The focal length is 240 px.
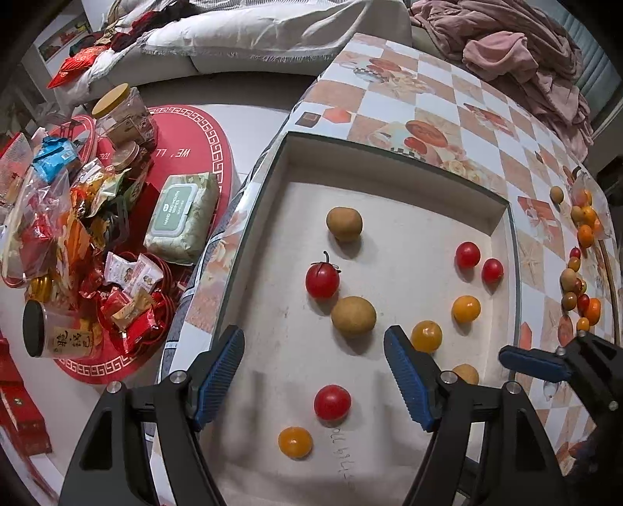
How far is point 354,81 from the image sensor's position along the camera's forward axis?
24.7cm

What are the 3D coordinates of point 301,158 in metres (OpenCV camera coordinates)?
(-0.010, -0.090, 0.187)

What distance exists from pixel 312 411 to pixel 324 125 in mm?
253

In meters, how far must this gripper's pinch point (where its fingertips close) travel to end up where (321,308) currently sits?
0.031

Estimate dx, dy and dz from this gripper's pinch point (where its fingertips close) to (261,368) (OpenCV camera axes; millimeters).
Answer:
(-35, 34, 17)

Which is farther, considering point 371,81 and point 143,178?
point 143,178

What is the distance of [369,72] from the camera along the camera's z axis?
257mm

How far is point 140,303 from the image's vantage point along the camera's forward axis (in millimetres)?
294

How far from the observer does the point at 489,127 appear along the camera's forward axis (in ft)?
0.796

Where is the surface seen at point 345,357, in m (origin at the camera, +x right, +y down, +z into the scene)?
(0.021, 0.061, 0.151)

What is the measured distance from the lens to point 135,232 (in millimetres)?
331

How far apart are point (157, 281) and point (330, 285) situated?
30.6 centimetres

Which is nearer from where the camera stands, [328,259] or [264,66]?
[328,259]

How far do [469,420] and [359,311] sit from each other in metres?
0.094

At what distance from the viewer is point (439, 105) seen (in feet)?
0.803

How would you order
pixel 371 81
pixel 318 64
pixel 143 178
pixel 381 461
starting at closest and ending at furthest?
pixel 381 461 < pixel 371 81 < pixel 143 178 < pixel 318 64

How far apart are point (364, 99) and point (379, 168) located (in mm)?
133

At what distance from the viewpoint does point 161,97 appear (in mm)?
1001

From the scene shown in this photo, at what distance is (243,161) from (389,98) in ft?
2.440

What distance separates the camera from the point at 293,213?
0.597 feet

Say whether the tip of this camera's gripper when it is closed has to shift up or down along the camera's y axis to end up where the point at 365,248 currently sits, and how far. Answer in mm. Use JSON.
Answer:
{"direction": "up", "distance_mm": 48}

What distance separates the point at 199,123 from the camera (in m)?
0.469

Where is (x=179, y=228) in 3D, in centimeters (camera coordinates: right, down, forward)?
(-20.3, -5.7, 32.1)

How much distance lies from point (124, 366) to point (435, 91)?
0.703 metres

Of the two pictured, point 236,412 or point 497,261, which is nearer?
point 236,412

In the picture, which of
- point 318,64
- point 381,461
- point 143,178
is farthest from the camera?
point 318,64

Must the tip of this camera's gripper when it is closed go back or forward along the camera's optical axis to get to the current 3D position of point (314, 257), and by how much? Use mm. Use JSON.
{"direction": "forward", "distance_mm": 41}
